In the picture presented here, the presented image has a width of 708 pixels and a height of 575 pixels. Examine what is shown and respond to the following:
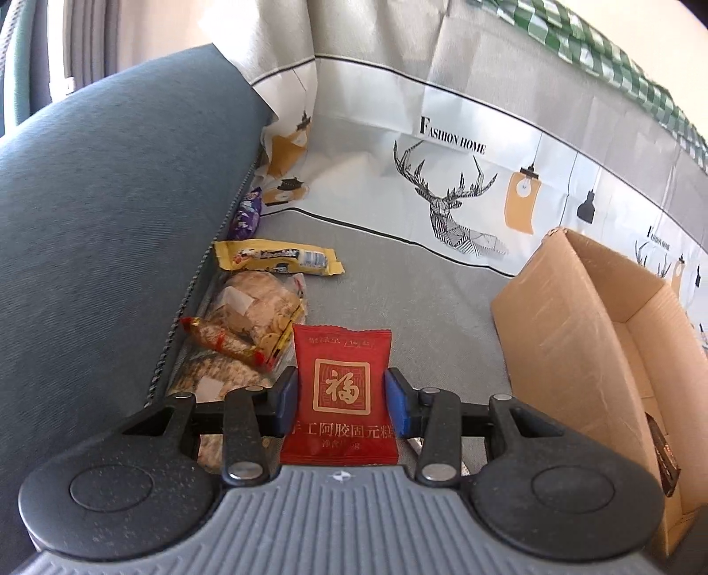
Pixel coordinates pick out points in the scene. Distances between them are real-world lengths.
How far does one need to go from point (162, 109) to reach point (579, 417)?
39.2 cm

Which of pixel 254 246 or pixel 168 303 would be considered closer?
pixel 168 303

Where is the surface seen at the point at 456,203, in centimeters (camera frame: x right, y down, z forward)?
(18.2, -15.0, 49.4)

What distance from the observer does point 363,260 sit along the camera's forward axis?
1.149 feet

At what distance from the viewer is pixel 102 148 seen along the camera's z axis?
0.134 m

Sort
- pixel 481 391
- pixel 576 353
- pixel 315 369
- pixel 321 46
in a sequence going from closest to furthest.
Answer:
pixel 315 369 → pixel 576 353 → pixel 481 391 → pixel 321 46

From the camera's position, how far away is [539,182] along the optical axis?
0.487m

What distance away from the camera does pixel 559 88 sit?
38.9 cm

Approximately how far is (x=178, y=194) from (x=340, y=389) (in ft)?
0.504

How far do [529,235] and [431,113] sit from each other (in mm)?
266

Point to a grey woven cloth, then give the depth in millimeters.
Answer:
[398, 283], 343 millimeters

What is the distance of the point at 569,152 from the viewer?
455 millimetres

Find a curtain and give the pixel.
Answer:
(84,40)

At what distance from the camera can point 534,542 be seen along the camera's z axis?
0.037 meters

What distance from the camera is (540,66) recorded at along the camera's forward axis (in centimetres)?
37.1

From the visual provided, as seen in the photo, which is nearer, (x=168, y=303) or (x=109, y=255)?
(x=109, y=255)

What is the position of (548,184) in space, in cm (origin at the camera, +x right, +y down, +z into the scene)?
(37.2, -20.4, 48.7)

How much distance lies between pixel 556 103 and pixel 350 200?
0.417m

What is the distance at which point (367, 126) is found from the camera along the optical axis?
435 millimetres

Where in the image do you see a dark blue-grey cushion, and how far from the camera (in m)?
(110, 220), 0.128 m
